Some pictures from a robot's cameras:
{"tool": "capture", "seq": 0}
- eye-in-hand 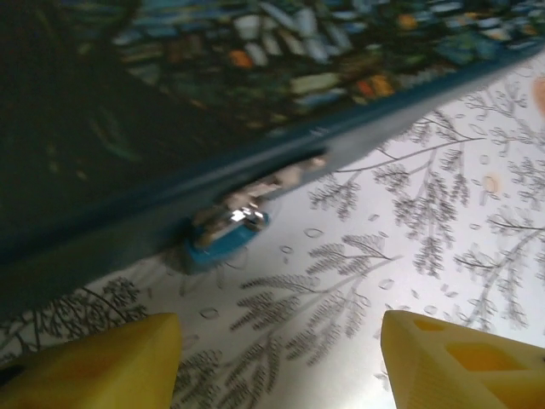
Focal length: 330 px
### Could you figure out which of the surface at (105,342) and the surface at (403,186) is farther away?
surface at (403,186)

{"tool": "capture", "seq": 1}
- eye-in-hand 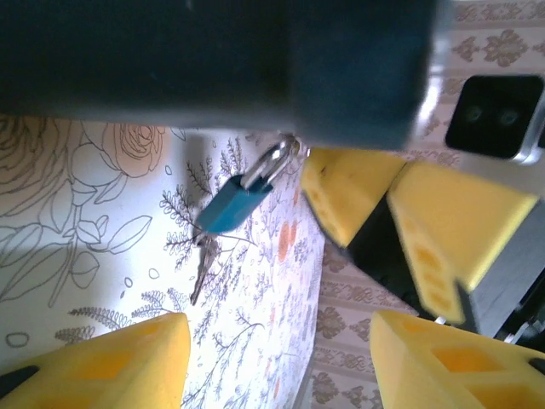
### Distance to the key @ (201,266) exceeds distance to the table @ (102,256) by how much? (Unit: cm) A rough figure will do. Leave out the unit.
6

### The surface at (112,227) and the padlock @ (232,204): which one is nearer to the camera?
surface at (112,227)

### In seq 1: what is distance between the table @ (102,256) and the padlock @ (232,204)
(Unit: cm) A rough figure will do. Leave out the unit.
5

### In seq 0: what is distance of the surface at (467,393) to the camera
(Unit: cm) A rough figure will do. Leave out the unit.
5

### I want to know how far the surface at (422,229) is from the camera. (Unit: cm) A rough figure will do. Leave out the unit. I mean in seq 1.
10

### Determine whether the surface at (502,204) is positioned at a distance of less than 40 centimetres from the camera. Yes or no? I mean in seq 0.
yes

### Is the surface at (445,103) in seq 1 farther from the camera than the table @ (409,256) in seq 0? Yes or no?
yes

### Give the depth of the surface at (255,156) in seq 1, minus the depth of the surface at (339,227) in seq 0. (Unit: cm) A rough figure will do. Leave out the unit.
8

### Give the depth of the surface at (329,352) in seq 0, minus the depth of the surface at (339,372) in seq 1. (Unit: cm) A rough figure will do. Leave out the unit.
-56

